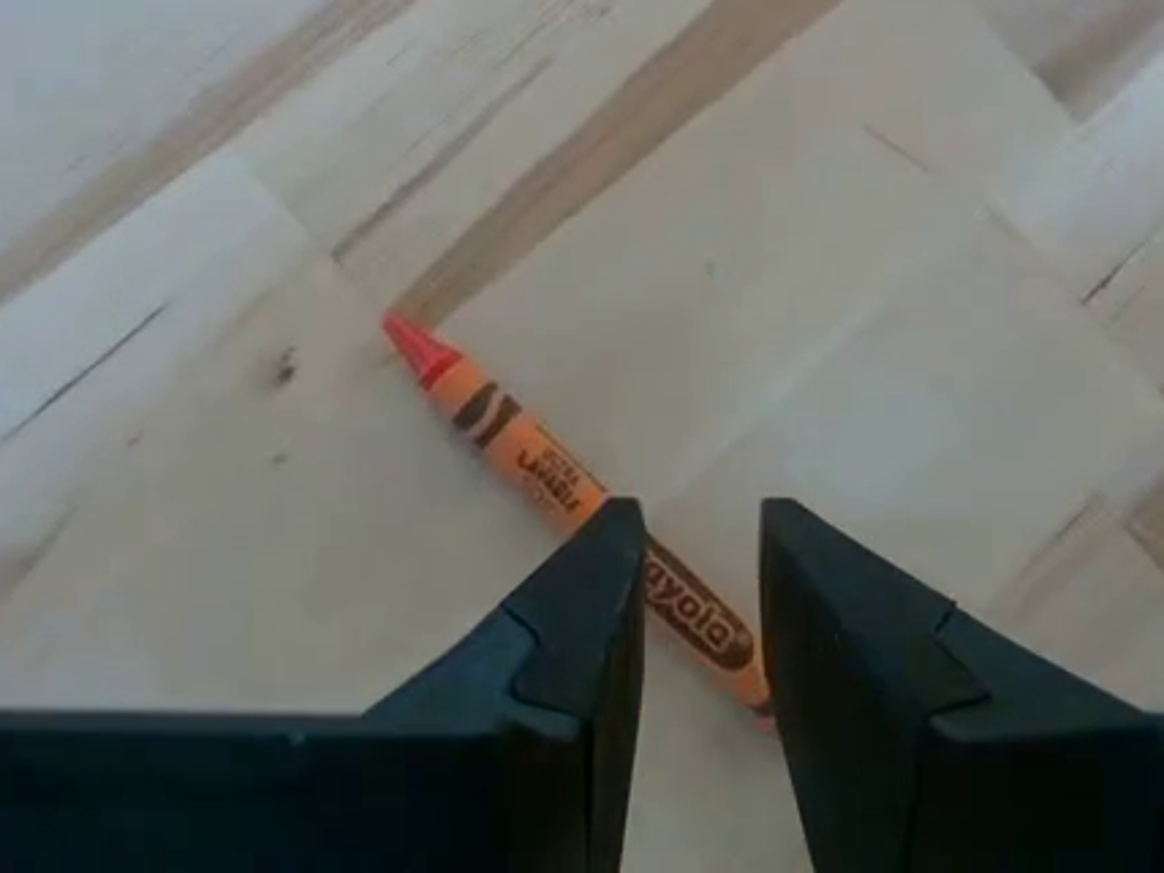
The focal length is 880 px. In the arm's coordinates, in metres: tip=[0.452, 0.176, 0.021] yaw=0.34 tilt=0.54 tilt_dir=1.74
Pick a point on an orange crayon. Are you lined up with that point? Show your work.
Orange crayon: pixel (528, 450)
Going straight down, the gripper lands at: (678, 547)
Error right in the image ~ -0.023 m
Error up in the image ~ 0.015 m
Image right, in the arm's axes = (cos(yaw), sin(yaw)) = (cos(0.34), sin(0.34)) = (0.943, 0.333)
Image up, in the arm's axes = (-sin(yaw), cos(yaw)) = (-0.333, 0.943)
Move = error right * image right + error up * image up = -0.023 * (0.943, 0.333) + 0.015 * (-0.333, 0.943) = (-0.027, 0.006) m
Goal = tip + move = (0.452, 0.176) + (-0.027, 0.006) = (0.425, 0.182) m
Distance to move = sqrt((-0.027)**2 + 0.006**2) = 0.028 m
Lined up (within 0.02 m)? 0.028 >= 0.02, so no
